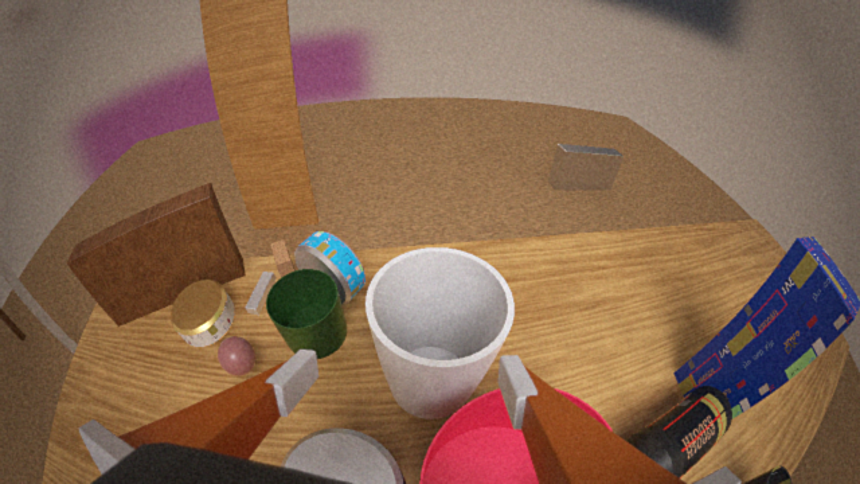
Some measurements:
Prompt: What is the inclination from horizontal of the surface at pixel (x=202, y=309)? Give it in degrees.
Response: 0°.

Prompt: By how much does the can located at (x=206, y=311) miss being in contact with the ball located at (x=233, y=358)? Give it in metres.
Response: 0.029 m.

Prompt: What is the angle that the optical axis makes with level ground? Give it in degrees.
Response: 42°.

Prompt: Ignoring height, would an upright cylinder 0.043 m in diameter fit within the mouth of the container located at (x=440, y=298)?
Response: Yes.

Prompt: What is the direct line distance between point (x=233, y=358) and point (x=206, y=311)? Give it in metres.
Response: 0.083 m.

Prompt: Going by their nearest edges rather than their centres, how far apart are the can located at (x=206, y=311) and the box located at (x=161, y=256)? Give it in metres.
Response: 0.011 m.

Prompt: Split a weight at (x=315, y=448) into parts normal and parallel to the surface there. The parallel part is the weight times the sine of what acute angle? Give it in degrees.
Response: 0°.

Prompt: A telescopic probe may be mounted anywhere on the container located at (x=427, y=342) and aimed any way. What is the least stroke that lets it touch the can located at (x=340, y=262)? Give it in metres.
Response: 0.072 m.

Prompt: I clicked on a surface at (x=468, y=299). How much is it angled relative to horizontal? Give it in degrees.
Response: 88°.

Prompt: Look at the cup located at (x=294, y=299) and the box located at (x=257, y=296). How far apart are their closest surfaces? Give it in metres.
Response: 0.043 m.

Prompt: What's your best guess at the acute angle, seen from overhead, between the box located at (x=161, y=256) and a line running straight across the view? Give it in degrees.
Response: 32°.

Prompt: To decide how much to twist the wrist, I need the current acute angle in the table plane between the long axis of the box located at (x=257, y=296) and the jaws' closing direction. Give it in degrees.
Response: 88°.

